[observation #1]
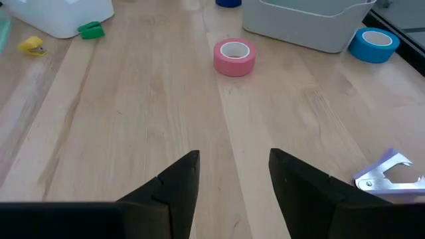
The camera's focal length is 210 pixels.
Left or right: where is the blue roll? right
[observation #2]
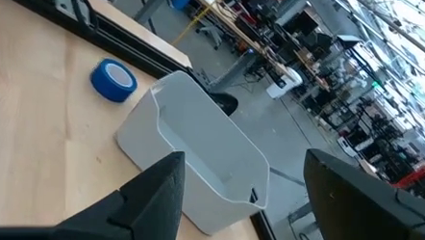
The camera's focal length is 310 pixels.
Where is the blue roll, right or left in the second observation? left
